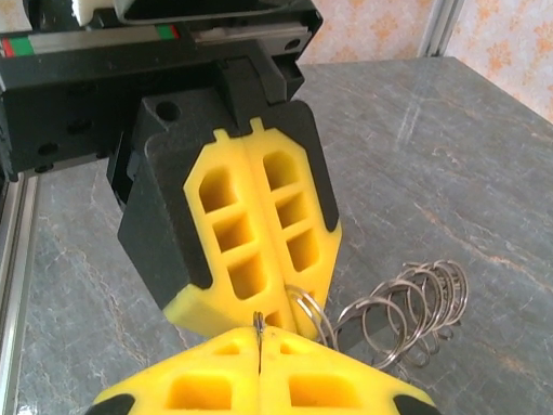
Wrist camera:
[request] Given 0.21 m, is the spot at pixel (213, 147) nearer the camera than that? (Y/N)
[reply] Y.
[request] In three-dimensional space, how far apart are the spot at pixel (86, 101) and the spot at pixel (291, 305)? Round it. Reply in plain English.
[reply] About 0.07 m apart.
[request] Along the viewing direction, how far away is the spot at pixel (51, 306)? Round it. Reply in plain English.
[reply] Its depth is about 0.33 m.
[request] Relative to the camera, is the spot at pixel (92, 287) nearer than the spot at pixel (534, 151)? (Y/N)
[reply] Y.
[request] How far off is the spot at pixel (92, 287) from the spot at pixel (51, 306)? Round it. Reply in plain English.
[reply] Around 0.03 m.
[request] What's the distance from my viewpoint to the spot at pixel (86, 101)? Round it. Reply in plain English.
[reply] Its depth is about 0.10 m.
